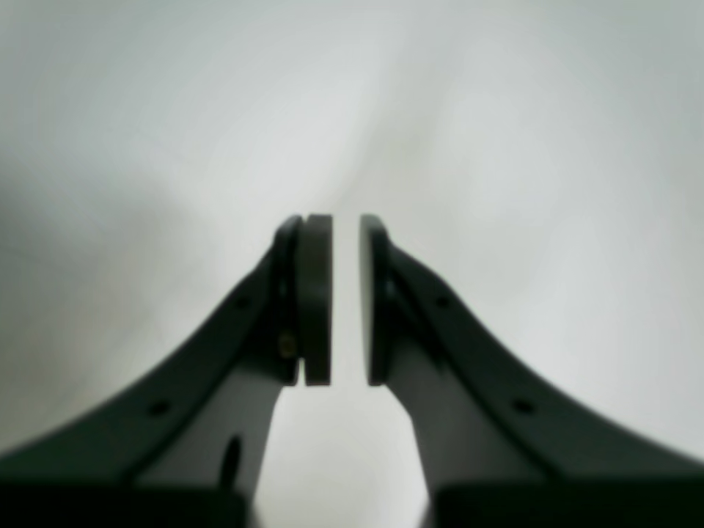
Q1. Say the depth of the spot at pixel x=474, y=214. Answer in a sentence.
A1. Looking through the camera, the spot at pixel x=474, y=214 is about 267 mm away.

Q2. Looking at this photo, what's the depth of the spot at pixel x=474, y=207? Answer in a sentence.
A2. The camera is separated from the spot at pixel x=474, y=207 by 268 mm.

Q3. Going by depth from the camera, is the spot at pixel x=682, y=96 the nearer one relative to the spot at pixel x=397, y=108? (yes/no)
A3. No.

